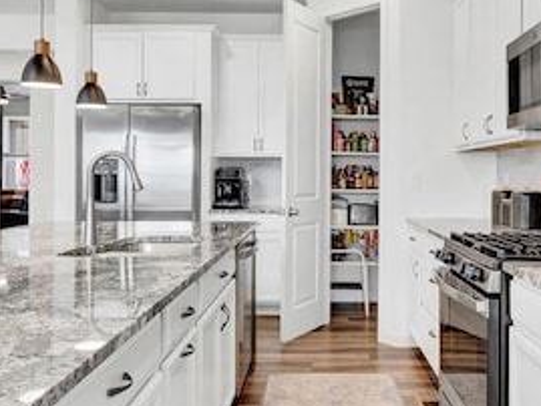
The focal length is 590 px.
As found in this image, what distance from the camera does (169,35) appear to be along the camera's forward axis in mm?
5256

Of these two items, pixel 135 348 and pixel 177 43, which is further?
pixel 177 43

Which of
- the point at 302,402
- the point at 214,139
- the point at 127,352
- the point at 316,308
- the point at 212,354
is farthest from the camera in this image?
the point at 214,139

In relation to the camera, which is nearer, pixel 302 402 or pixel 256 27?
pixel 302 402

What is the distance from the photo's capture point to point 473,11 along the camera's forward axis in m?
3.46

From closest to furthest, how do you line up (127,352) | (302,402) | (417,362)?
(127,352)
(302,402)
(417,362)

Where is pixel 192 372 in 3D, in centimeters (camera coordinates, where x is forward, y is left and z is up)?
(193, 24, -53)

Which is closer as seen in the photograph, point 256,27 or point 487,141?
point 487,141

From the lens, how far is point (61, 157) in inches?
204

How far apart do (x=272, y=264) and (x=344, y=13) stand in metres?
2.24

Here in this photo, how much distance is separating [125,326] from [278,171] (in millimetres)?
4699

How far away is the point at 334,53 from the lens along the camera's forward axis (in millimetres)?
5553

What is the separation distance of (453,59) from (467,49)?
14.4 inches

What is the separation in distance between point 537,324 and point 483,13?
2159 mm

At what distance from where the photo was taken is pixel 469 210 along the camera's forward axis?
414 cm

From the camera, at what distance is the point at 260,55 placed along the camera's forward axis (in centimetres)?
546

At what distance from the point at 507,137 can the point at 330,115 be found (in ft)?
6.32

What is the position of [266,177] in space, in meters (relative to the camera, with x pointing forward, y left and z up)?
(5.82, 0.02, 0.26)

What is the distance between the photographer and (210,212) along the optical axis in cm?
534

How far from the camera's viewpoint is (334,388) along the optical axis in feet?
10.9

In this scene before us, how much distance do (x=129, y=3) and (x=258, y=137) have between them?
173cm

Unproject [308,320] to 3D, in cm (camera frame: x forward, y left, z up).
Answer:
(448, -30, -87)

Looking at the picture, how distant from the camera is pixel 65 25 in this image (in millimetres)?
5070
